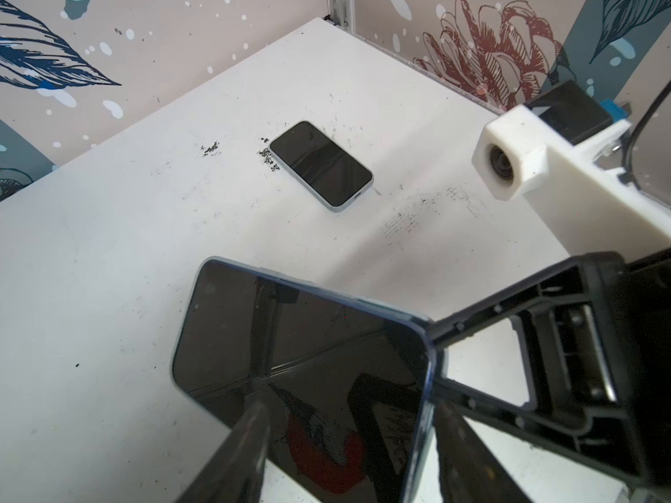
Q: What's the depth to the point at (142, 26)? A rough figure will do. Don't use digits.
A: Seventeen inches
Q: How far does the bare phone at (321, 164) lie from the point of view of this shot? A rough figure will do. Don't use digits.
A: Fifteen inches
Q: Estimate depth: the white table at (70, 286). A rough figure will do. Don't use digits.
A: Fourteen inches
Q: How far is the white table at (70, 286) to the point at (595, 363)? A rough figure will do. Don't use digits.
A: Nineteen inches
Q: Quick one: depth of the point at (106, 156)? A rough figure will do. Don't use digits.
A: Eighteen inches
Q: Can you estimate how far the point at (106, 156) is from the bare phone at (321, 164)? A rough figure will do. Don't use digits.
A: Thirteen inches
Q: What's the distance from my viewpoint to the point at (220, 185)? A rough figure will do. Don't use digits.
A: Sixteen inches
